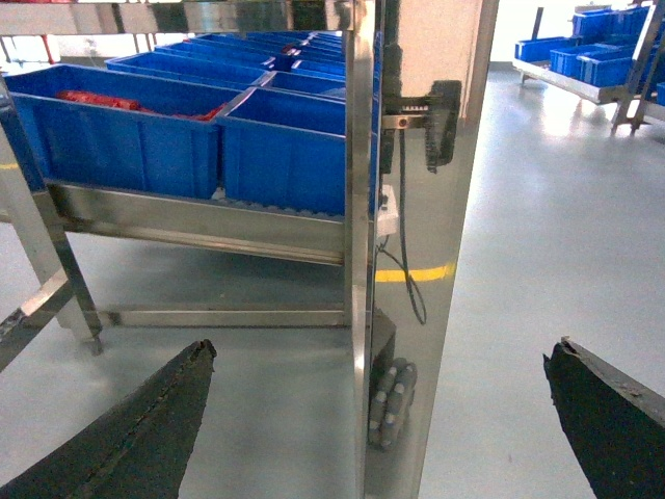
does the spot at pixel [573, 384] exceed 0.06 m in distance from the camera yes
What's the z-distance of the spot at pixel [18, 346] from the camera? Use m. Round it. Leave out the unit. 0.67
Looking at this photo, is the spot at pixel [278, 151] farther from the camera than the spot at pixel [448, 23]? yes
